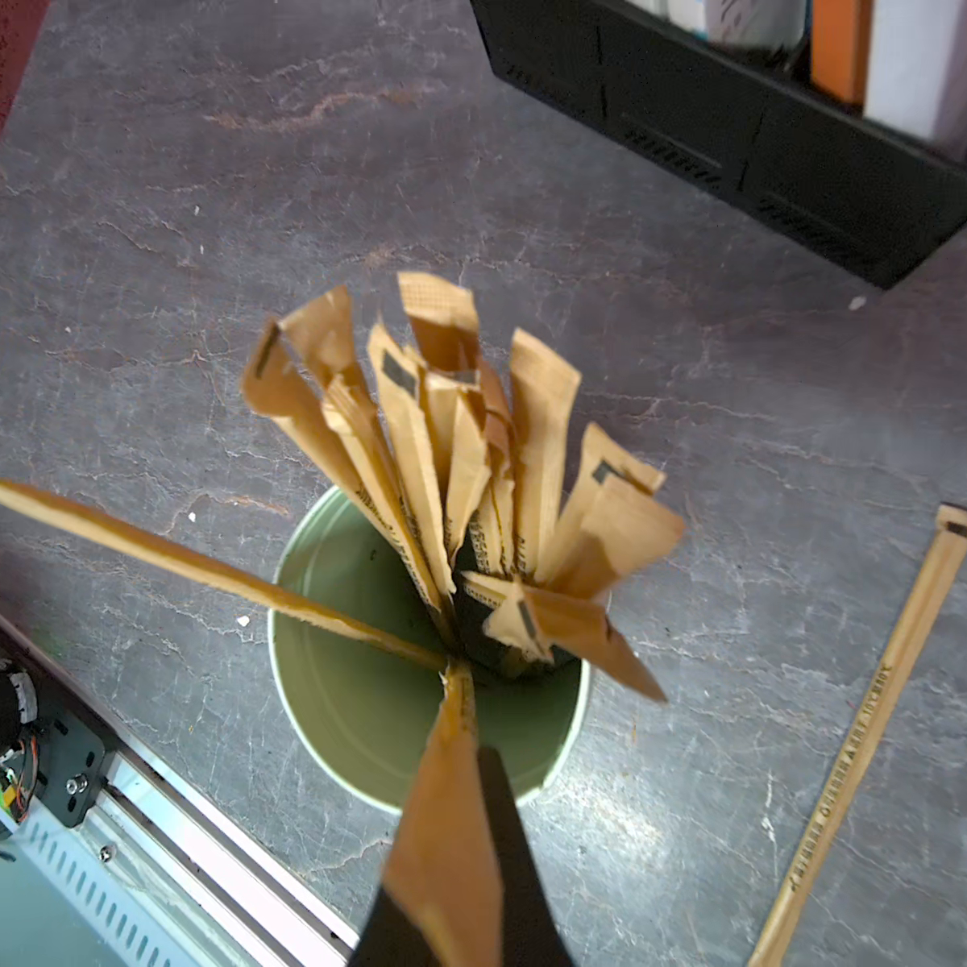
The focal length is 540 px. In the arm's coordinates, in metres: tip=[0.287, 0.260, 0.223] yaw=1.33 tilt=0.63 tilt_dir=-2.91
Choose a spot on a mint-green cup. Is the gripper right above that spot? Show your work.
Mint-green cup: at (360, 699)
Spot straight below the gripper: (593, 609)
Offset right in the picture ≈ -0.073 m
Offset up in the picture ≈ -0.019 m
Picture right, in the arm's axes = (cos(yaw), sin(yaw)) = (cos(1.33), sin(1.33)) = (0.238, 0.971)
Picture up, in the arm's axes = (-sin(yaw), cos(yaw)) = (-0.971, 0.238)
Move = offset right · picture right + offset up · picture up = -0.073 · (0.238, 0.971) + (-0.019) · (-0.971, 0.238) = (0.001, -0.075) m
Goal = tip + move = (0.287, 0.260) + (0.001, -0.075) = (0.288, 0.185) m
Distance to move = √(0.001² + (-0.075)²) = 0.075 m
Lined up (within 0.02 m)? 0.075 ≥ 0.02, so no
